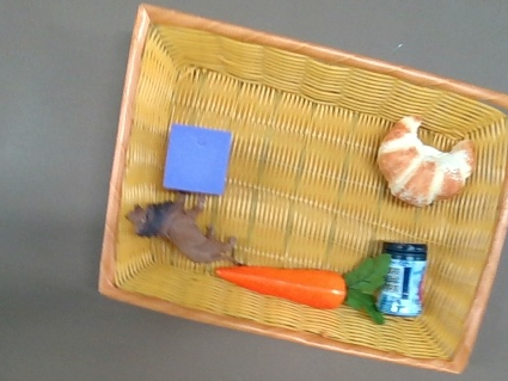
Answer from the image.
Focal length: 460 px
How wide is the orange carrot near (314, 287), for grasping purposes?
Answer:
3.3 cm
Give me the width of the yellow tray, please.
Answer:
39.5 cm
